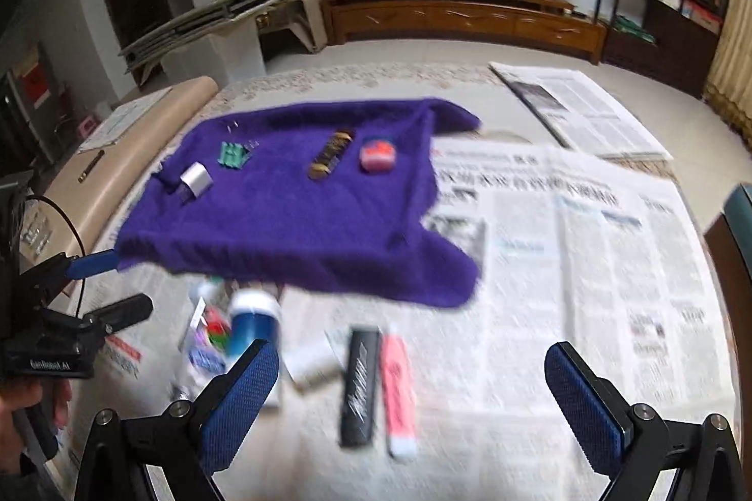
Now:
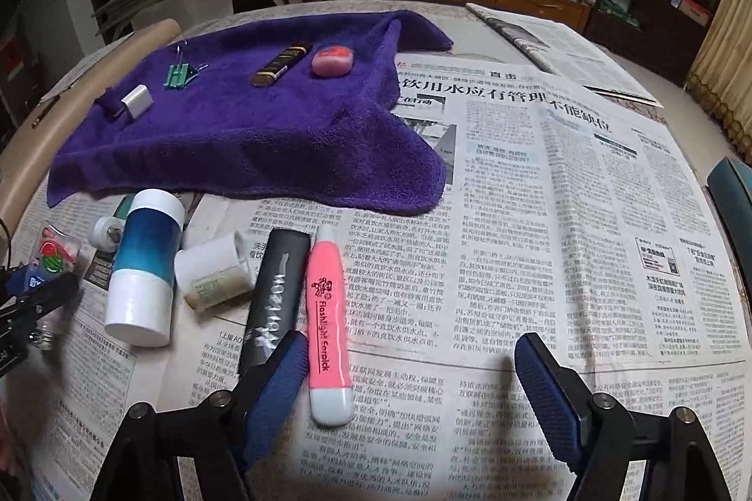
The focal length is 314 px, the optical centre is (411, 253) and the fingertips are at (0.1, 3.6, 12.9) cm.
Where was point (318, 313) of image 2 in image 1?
[392, 387]
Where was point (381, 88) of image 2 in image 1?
[425, 199]
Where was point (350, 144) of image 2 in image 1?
[406, 262]
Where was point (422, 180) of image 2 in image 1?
[460, 283]
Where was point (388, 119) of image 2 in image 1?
[434, 239]
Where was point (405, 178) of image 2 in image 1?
[448, 282]
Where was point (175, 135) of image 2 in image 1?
[257, 243]
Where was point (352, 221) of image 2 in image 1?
[410, 316]
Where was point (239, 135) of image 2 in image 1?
[318, 252]
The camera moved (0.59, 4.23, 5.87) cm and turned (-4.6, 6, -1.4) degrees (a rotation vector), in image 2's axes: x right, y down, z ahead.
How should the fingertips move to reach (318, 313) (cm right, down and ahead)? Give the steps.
In image 1: (392, 387)
Lens distortion: too large to triangulate
Estimated depth ≈ 11.8 cm
Right of the camera ≈ -3.7 cm
Down from the camera ≈ 2.4 cm
Offset = (right, down, depth) − fingertips = (-3.7, 2.4, 11.8) − (0.1, 3.6, 12.9) = (-3.8, -1.2, -1.1) cm
Between the fingers? maybe
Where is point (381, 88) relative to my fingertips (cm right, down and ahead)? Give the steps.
In image 1: (425, 199)
Lens distortion: too large to triangulate
Estimated depth ≈ 17.6 cm
Right of the camera ≈ -1.9 cm
Down from the camera ≈ -10.3 cm
Offset = (right, down, depth) − fingertips = (-1.9, -10.3, 17.6) − (0.1, 3.6, 12.9) = (-2.0, -13.9, 4.7) cm
Between the fingers? no
